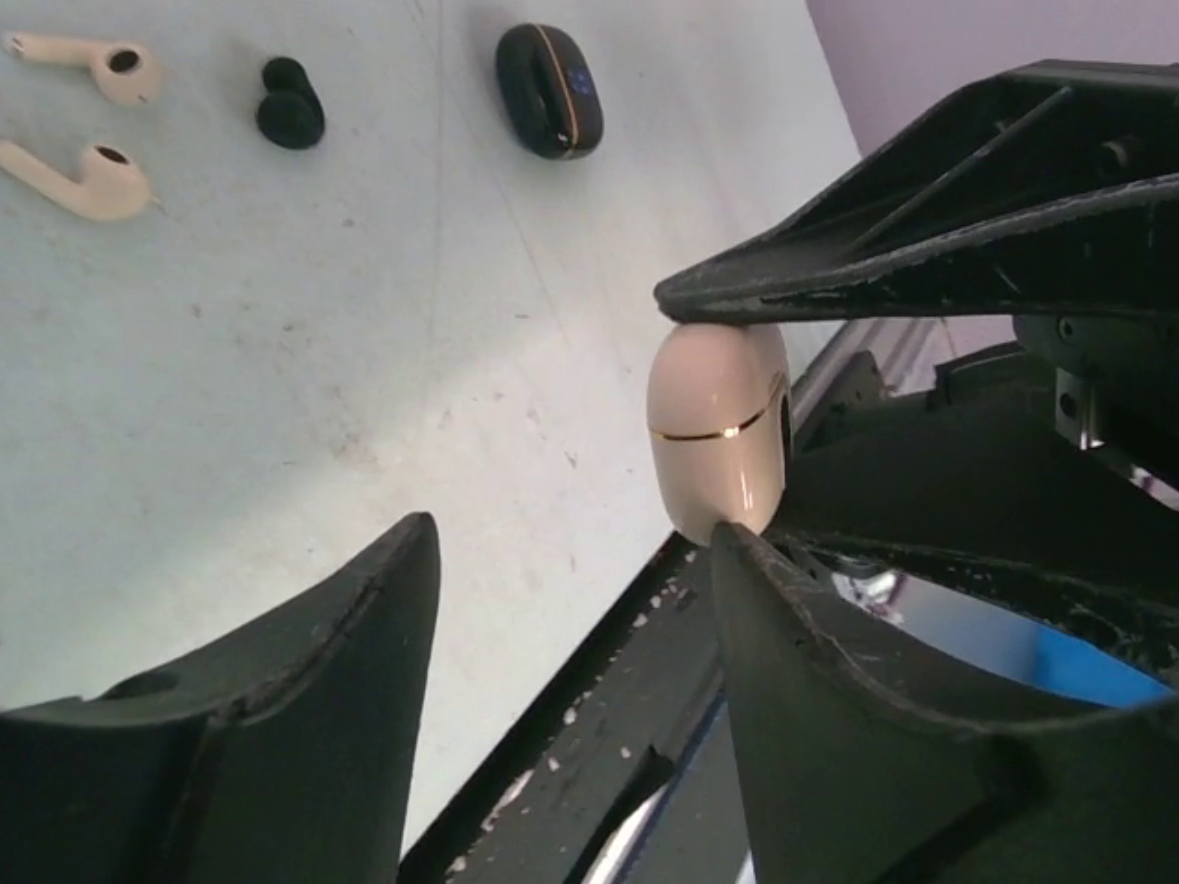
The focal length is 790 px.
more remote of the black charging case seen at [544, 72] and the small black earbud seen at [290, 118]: the black charging case
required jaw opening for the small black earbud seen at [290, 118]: 0.017 m
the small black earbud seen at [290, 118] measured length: 0.026 m
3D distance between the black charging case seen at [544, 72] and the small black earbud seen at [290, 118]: 0.115 m
